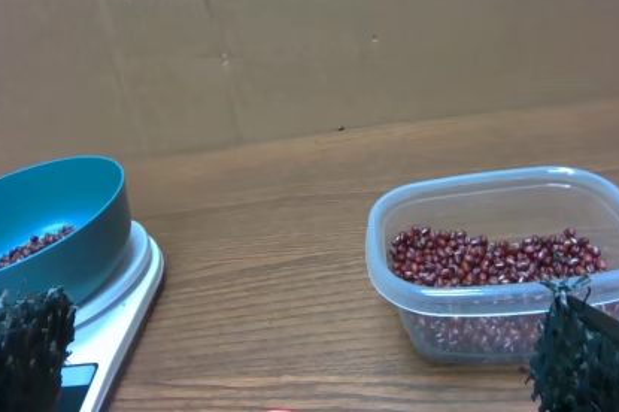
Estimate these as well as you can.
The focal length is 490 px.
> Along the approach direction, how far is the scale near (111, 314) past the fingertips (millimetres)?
199
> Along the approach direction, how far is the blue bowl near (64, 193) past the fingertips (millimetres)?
306
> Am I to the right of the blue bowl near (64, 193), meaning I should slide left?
Yes.
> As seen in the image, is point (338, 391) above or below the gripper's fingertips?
Below.
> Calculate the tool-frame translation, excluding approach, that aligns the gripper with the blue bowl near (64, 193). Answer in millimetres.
226 to the left; 154 down
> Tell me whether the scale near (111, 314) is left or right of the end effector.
left
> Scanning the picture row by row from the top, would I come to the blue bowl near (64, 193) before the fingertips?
Yes.
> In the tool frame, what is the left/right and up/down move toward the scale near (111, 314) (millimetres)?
149 to the left; 194 down
